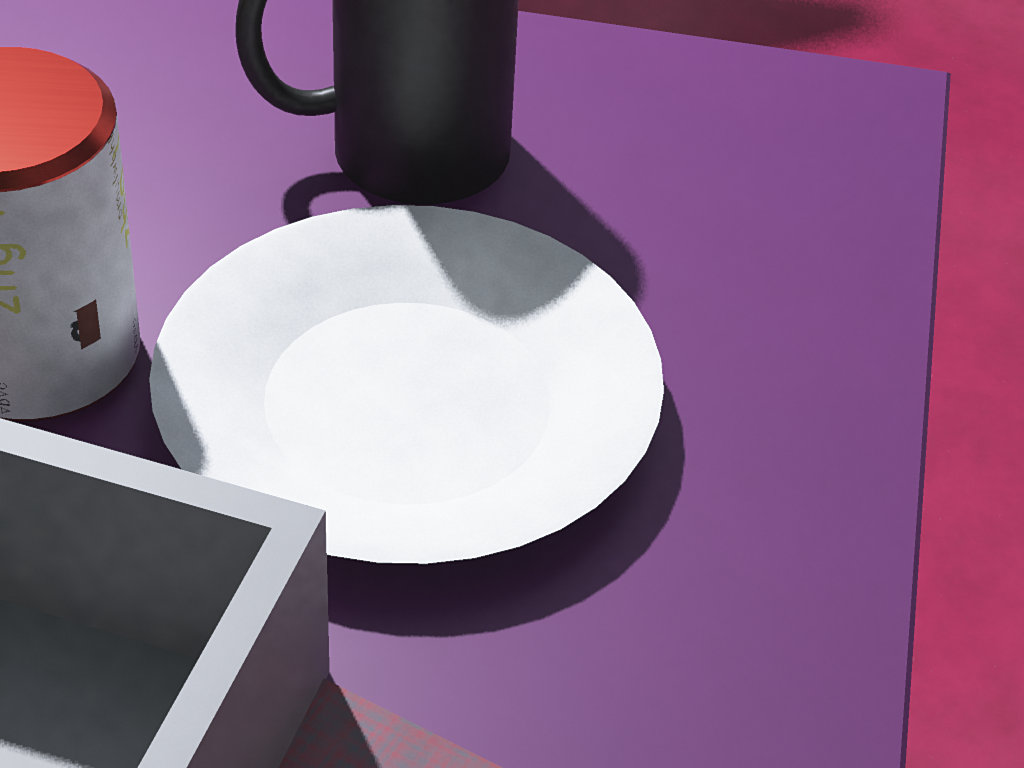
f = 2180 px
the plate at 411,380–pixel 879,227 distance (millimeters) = 204
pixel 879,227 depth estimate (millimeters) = 847
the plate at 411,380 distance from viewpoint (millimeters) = 769
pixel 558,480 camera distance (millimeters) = 727
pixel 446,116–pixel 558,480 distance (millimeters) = 165
